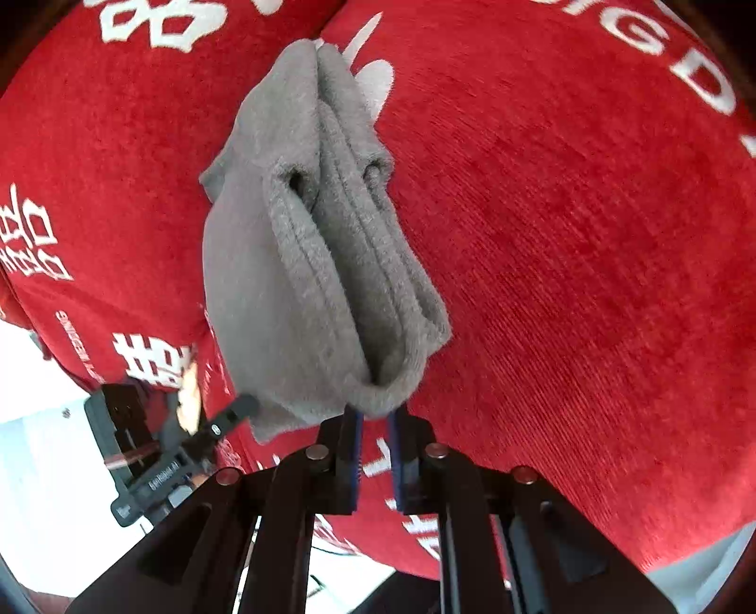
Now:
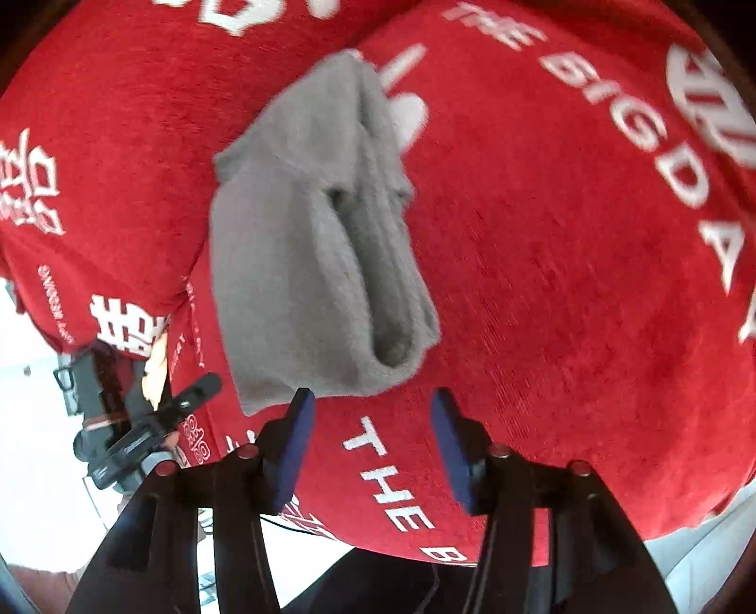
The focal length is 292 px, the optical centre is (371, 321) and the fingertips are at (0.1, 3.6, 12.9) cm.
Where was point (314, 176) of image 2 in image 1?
[272, 165]
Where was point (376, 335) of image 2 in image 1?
[370, 344]
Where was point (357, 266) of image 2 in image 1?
[328, 258]
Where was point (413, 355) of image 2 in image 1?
[410, 365]
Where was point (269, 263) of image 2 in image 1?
[253, 276]
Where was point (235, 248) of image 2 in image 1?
[222, 264]
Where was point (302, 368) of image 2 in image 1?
[298, 391]
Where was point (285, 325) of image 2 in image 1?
[276, 345]
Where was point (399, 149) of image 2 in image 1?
[371, 120]
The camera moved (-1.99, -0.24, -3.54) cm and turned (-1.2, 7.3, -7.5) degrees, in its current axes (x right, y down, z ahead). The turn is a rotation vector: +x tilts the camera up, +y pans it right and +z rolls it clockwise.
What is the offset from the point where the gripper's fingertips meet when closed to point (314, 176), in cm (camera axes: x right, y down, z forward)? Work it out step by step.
In image 1: (272, 165)
Lens distortion: significant, but it mostly cancels in the depth
Without the rotation = (272, 165) rotated by (1.2, -7.3, 7.5) degrees = (251, 134)
Shift in x = 251 - 314 = -63 px
Pixels from centre = 251 - 371 = -120 px
Depth = (focal length * move right - pixels from centre * move ahead) / shift = (292 * (-1.99) - (-120) * (-3.54)) / (-63) = (-581.08 - 424.8) / (-63) = -1005.88 / (-63) = 16.0 cm
Right of the camera ~ -3.5 cm
Down from the camera ~ -8.9 cm
Offset = (right, down, depth) - fingertips = (-3.5, -8.9, 16.0) - (0.1, 3.6, 12.9) = (-3.6, -12.5, 3.1) cm
Would the fingertips close on that exact spot? no
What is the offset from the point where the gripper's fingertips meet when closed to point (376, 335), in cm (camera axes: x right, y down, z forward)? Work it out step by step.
In image 1: (370, 344)
Lens distortion: small
Without the rotation = (370, 344) rotated by (1.2, -7.3, 7.5) degrees = (330, 335)
Shift in x = 330 - 376 = -46 px
Pixels from centre = 330 - 371 = -41 px
Depth = (focal length * move right - pixels from centre * move ahead) / shift = (292 * (-1.99) - (-41) * (-3.54)) / (-46) = (-581.08 - 145.14) / (-46) = -726.22 / (-46) = 15.8 cm
Right of the camera = (x - centre x) * depth / focal length = (376 - 371) * 15.8 / 292 = 0.3 cm
Down from the camera = (y - centre y) * depth / focal length = (335 - 321) * 15.8 / 292 = 0.8 cm
Offset = (right, down, depth) - fingertips = (0.3, 0.8, 15.8) - (0.1, 3.6, 12.9) = (0.2, -2.8, 2.9) cm
Would the fingertips close on that exact spot? no
